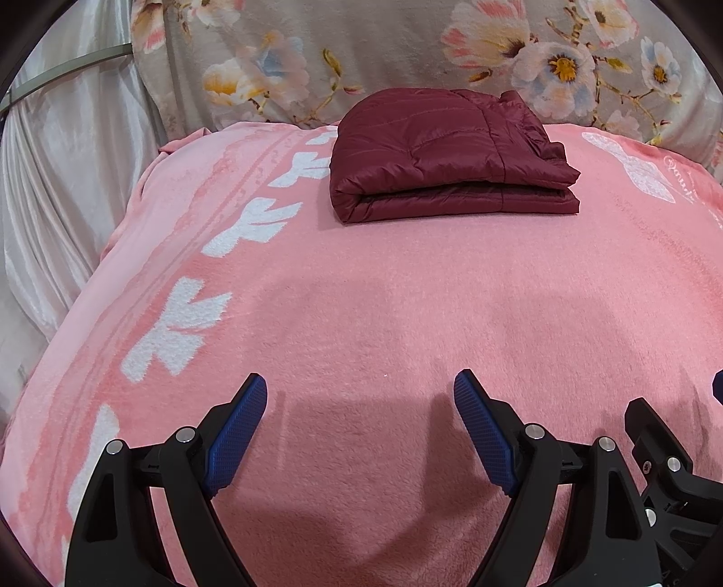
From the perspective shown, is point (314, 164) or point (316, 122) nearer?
point (314, 164)

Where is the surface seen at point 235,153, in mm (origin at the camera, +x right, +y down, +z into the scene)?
(-225, -265, 407)

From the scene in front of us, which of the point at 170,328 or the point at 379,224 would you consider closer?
the point at 170,328

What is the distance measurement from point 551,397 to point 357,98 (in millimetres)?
613

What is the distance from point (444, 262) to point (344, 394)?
118 mm

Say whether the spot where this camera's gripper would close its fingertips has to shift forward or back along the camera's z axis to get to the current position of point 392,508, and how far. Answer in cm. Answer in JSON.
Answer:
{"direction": "back", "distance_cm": 3.5}

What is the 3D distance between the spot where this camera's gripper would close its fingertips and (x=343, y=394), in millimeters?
18

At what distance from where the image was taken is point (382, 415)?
0.128 metres

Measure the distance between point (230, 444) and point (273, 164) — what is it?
0.447 meters

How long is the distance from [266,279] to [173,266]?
15.3cm

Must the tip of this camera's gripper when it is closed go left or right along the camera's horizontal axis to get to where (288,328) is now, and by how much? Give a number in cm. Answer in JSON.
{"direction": "left", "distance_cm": 4.8}

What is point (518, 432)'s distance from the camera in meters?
0.070

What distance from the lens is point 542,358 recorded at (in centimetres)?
12.9

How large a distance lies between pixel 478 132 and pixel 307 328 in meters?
0.237

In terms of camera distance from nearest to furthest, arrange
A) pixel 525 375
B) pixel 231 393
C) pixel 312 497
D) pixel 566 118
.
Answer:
pixel 312 497, pixel 525 375, pixel 231 393, pixel 566 118

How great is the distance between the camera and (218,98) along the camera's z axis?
469 mm

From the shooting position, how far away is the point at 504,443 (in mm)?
67

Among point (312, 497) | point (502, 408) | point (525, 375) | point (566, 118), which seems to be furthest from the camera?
point (566, 118)

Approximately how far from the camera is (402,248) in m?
0.217

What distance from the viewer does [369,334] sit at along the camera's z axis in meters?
0.163

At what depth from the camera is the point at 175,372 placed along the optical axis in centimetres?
16.3

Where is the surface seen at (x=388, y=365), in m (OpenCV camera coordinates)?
(0.014, 0.033, 0.147)

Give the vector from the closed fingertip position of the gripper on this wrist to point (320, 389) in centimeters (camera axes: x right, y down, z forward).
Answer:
(-2.2, 1.1, 1.3)

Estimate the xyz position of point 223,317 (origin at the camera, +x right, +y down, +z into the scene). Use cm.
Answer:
(-10.5, 1.1, 19.4)

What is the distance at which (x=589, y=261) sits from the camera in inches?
6.73

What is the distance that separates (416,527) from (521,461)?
0.060m
